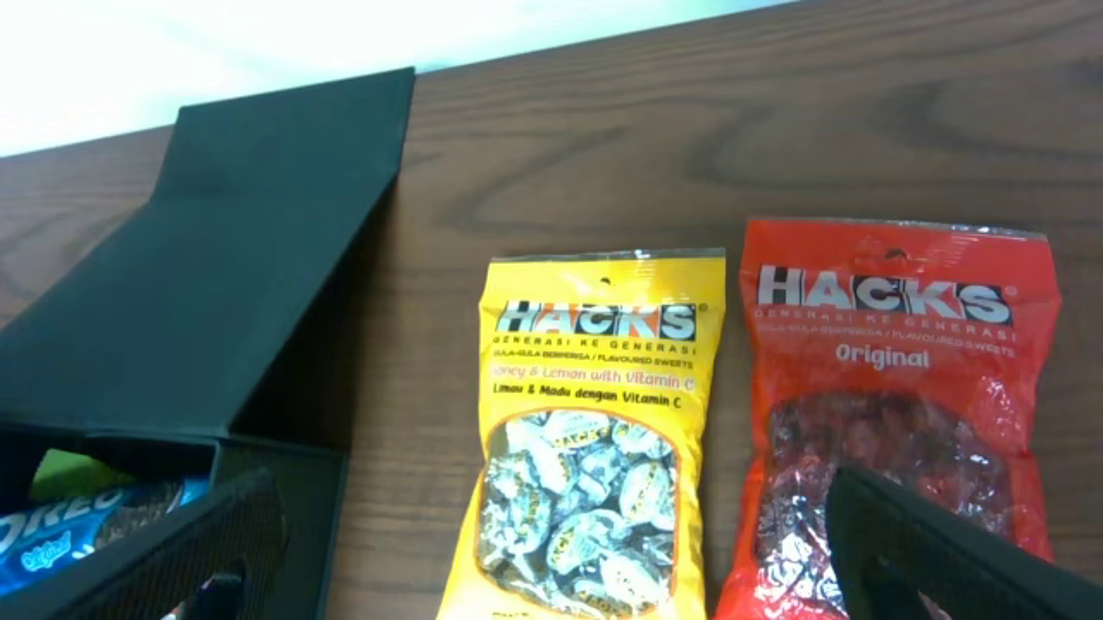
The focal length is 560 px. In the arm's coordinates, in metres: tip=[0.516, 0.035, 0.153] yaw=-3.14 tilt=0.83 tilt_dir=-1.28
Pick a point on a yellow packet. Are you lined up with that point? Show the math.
Yellow packet: at (598, 324)
Going straight down, the gripper lands at: (650, 515)
Gap right in the picture ≈ -0.018 m
Gap up in the picture ≈ 0.080 m
Picture right, in the arm's axes = (cos(yaw), sin(yaw)) = (cos(-3.14), sin(-3.14)) = (-1.000, -0.002)
Picture up, in the arm's axes = (-sin(yaw), cos(yaw)) = (0.002, -1.000)
Move = gap right * picture right + gap up * picture up = -0.018 * (-1.000, -0.002) + 0.080 * (0.002, -1.000) = (0.018, -0.080) m
New position = tip + move = (0.516, 0.035) + (0.018, -0.080) = (0.534, -0.045) m
Length of the move = sqrt(0.018^2 + (-0.080)^2) = 0.082 m
Lined up (within 0.02 m)? 0.082 >= 0.02, so no
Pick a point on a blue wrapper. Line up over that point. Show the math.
Blue wrapper: at (52, 534)
Going straight down, the gripper lands at: (650, 515)
Gap right in the picture ≈ -0.284 m
Gap up in the picture ≈ -0.012 m
Picture right, in the arm's axes = (cos(yaw), sin(yaw)) = (cos(-3.14), sin(-3.14)) = (-1.000, -0.002)
Picture up, in the arm's axes = (-sin(yaw), cos(yaw)) = (0.002, -1.000)
Move = gap right * picture right + gap up * picture up = -0.284 * (-1.000, -0.002) + (-0.012) * (0.002, -1.000) = (0.284, 0.013) m
New position = tip + move = (0.516, 0.035) + (0.284, 0.013) = (0.800, 0.048) m
Length of the move = sqrt(0.284^2 + 0.013^2) = 0.284 m
Lined up to begin with (within 0.02 m)? 0.284 >= 0.02, so no
